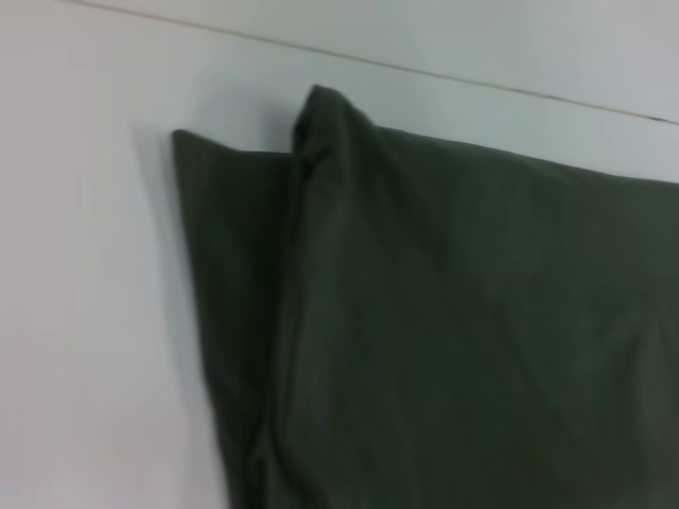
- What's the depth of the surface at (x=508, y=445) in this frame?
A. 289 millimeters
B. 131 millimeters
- A
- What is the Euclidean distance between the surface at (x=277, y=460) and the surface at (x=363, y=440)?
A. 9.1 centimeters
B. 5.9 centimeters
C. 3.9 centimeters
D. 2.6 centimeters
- C
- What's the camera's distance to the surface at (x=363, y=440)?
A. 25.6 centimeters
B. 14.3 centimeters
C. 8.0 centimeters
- A
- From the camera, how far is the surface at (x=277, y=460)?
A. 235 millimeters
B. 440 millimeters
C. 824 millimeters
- A
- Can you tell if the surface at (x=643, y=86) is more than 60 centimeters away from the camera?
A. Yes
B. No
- B
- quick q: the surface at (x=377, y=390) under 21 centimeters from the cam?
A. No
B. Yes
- A
